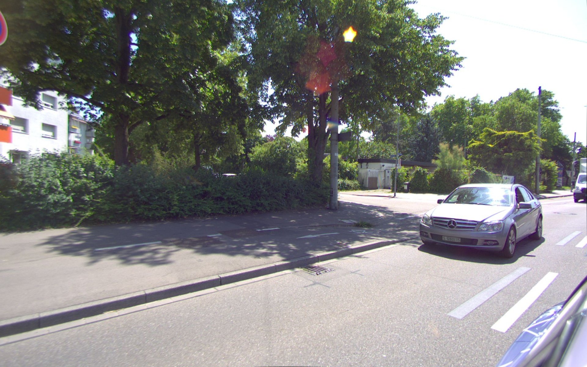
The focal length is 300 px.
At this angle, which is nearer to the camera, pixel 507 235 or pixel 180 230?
pixel 507 235

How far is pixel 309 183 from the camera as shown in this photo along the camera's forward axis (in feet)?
46.4

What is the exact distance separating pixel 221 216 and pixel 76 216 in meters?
3.77

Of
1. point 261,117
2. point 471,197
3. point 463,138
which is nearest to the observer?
point 471,197

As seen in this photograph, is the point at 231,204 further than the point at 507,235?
Yes

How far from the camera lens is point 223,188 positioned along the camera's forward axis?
10243 millimetres

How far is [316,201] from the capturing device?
42.3 ft

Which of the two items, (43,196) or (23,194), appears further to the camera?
(43,196)

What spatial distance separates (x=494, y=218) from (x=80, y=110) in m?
14.4

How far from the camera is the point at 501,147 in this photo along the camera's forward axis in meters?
29.8

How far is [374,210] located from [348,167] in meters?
20.1

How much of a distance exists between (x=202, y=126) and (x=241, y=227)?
9280 mm

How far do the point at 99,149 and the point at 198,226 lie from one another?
848 inches

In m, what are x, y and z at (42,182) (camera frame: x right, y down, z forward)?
(-5.61, 0.05, 6.91)

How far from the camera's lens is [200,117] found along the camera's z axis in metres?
15.8

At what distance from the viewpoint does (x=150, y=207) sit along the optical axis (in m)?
8.29

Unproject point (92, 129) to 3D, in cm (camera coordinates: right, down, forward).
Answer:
(-823, -204, 1269)

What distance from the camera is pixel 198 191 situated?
9514 mm

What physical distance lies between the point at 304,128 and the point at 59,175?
597 inches

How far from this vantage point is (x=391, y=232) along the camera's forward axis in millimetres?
8658

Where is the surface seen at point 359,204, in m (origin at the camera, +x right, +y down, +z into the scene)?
(3.63, 1.24, 15.75)

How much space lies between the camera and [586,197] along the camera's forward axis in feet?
73.0

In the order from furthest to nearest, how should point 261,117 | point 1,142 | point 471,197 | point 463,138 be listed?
point 463,138 → point 1,142 → point 261,117 → point 471,197
